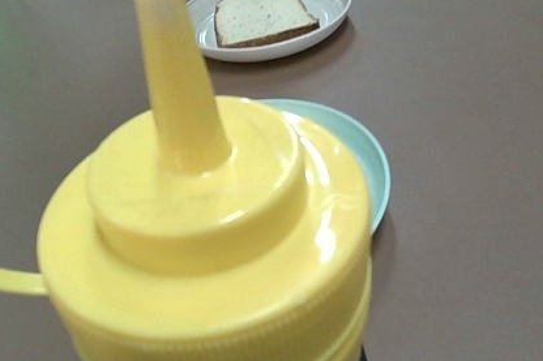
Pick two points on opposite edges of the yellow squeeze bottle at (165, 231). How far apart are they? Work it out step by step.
Real size ≈ 5.5 cm
Endpoints: (39, 231), (368, 231)
Size in pixels = 368 - 39 = 329 px
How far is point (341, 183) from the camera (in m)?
0.092
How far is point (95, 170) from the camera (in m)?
0.084
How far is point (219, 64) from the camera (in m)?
0.529
